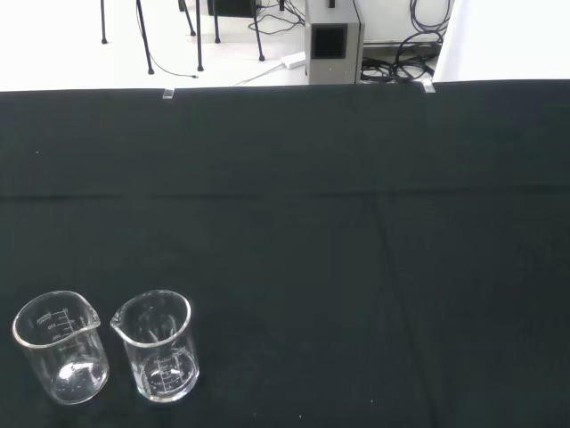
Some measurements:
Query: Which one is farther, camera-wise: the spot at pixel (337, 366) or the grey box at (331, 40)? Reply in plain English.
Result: The more distant is the grey box at (331, 40).
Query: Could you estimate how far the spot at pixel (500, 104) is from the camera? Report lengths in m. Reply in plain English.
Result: 1.003 m from the camera.
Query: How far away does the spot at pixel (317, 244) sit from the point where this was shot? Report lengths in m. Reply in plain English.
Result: It's about 0.720 m away.
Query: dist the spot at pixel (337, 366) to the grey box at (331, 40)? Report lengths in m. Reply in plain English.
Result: Around 1.932 m.
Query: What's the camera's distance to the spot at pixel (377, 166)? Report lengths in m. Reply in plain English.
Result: The camera is 0.855 m from the spot at pixel (377, 166).
